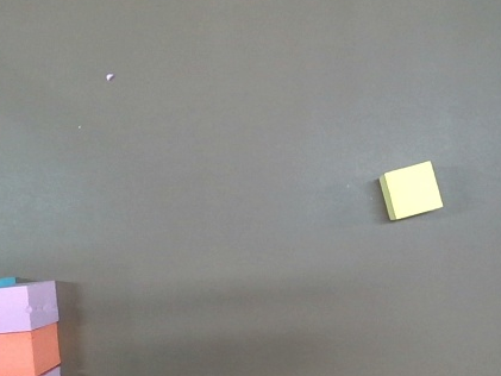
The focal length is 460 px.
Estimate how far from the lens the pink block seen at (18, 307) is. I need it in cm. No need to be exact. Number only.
60
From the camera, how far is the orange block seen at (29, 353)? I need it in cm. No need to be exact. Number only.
60
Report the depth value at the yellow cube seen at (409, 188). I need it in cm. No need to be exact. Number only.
56
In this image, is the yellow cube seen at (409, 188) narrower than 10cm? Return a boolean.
true
